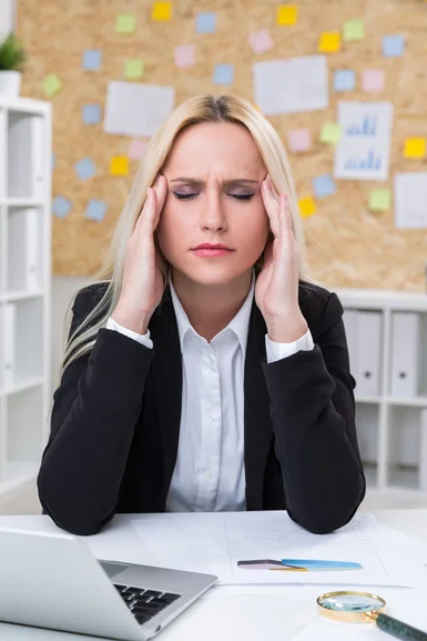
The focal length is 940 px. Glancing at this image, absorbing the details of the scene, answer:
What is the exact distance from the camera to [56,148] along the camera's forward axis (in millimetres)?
4249

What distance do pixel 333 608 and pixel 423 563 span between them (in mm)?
263

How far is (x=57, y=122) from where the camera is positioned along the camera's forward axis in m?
4.24

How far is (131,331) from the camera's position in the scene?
4.86ft

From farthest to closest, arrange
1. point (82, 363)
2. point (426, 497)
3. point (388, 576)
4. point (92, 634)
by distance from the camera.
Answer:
1. point (426, 497)
2. point (82, 363)
3. point (388, 576)
4. point (92, 634)

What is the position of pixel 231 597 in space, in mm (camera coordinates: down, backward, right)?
(333, -1133, 21)

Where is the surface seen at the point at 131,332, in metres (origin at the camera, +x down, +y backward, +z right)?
(0.02, -1.48, -0.13)

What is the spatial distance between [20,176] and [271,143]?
2426 millimetres

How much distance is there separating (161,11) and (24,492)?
6.96 feet

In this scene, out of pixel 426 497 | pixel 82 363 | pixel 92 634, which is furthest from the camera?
pixel 426 497

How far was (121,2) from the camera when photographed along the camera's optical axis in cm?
414

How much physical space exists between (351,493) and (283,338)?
0.26 m

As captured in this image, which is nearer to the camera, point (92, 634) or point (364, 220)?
point (92, 634)

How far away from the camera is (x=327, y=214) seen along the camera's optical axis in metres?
3.97

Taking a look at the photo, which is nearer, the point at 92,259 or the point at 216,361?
the point at 216,361

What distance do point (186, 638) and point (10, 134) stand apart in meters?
3.18

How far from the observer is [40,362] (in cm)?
397

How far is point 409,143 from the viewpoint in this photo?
386 cm

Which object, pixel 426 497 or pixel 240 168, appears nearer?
pixel 240 168

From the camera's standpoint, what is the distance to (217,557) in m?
1.28

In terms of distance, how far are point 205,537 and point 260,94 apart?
2.91 meters

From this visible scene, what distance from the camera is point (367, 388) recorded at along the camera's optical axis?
3835mm

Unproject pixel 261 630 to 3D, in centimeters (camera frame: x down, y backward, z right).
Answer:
(34, -103, 5)
